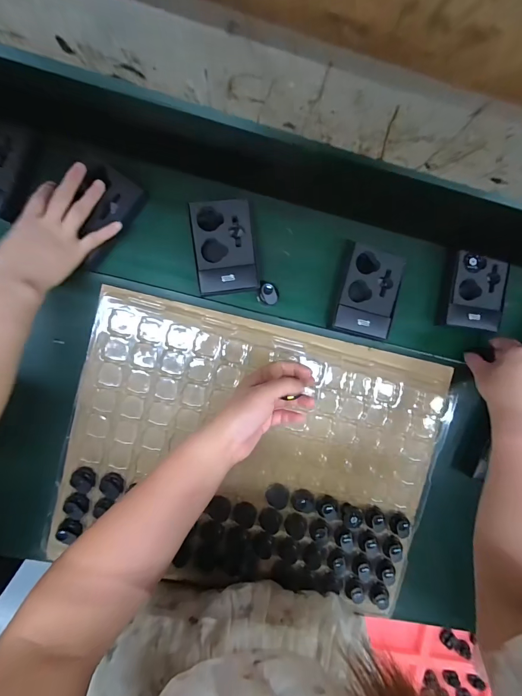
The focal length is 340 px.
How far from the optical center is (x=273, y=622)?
1.204 ft

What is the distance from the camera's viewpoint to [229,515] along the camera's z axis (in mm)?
481

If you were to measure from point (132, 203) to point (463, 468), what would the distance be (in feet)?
1.977

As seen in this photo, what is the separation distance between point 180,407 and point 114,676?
0.288m

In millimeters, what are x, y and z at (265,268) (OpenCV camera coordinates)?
(6, -114, 487)

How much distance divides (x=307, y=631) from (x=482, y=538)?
210mm

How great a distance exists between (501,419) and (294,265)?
1.067 feet

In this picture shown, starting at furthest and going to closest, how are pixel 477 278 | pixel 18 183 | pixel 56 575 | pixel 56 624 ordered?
pixel 477 278 → pixel 18 183 → pixel 56 575 → pixel 56 624

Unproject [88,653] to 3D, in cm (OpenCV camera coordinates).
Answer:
(-12.5, 22.1, 24.4)

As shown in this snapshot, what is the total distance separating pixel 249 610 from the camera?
382 mm

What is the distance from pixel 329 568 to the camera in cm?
49.0

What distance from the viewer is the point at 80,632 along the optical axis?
0.771 ft

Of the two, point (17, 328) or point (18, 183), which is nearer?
point (17, 328)

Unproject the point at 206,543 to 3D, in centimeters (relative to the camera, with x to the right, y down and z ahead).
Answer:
(-7.7, 27.5, 47.6)

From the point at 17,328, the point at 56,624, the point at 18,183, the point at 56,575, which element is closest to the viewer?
the point at 56,624

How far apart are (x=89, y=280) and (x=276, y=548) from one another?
1.502 feet

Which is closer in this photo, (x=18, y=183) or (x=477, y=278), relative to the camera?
(x=18, y=183)

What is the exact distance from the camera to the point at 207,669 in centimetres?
23.0

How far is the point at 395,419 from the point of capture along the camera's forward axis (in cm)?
49.2

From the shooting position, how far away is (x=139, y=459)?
1.566 feet

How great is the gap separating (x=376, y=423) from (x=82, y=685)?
1.336 ft

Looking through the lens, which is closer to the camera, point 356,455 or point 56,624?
point 56,624

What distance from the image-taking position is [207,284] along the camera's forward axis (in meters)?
0.447
